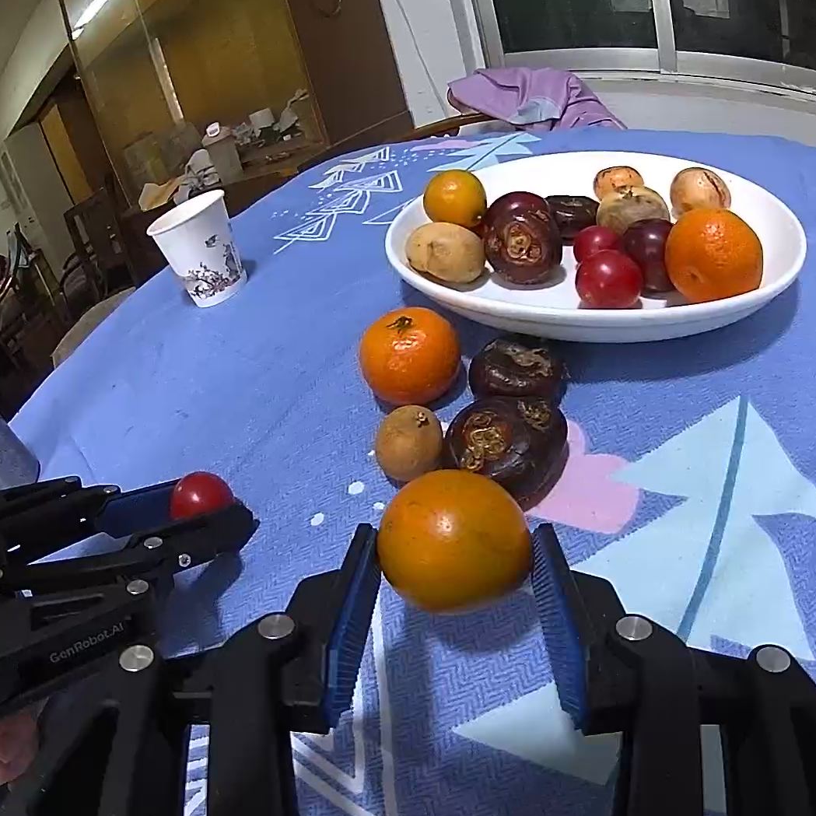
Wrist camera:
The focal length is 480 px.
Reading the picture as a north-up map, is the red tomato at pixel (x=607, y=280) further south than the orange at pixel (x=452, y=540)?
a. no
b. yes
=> a
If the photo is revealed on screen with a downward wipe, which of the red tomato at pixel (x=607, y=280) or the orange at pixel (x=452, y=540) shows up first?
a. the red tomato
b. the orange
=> a
